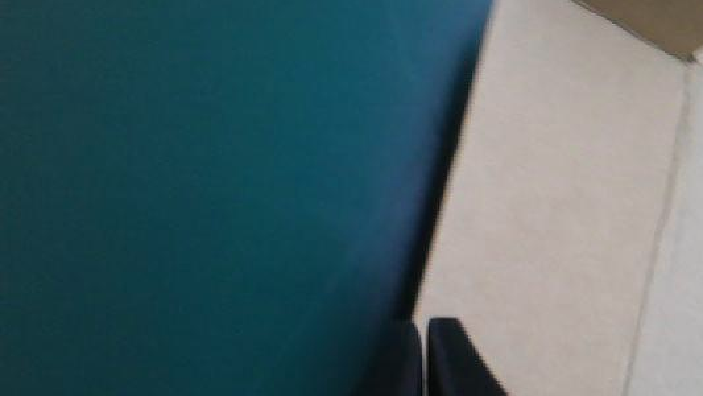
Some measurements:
For alignment with the box at 660,244, the direction of travel is right.
